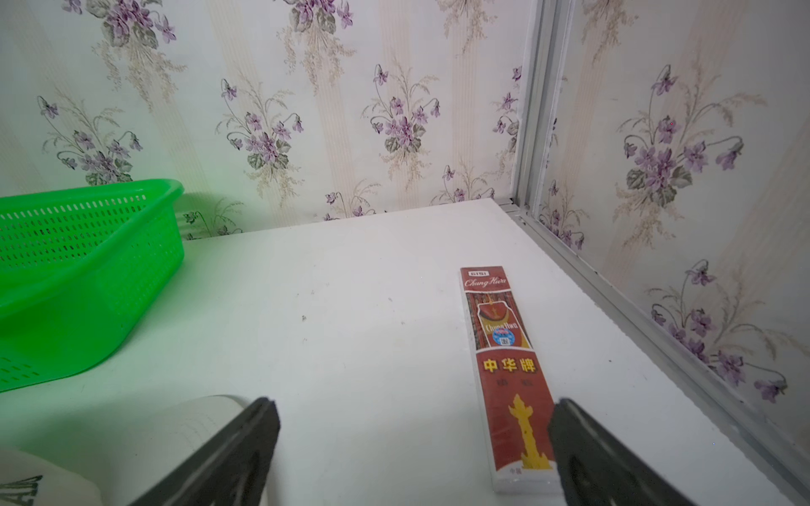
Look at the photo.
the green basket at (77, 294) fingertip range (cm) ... 30.0
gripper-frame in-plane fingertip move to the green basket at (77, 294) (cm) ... left 26.9 and down 4.4
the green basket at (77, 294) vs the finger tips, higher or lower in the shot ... higher
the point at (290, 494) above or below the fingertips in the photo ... below
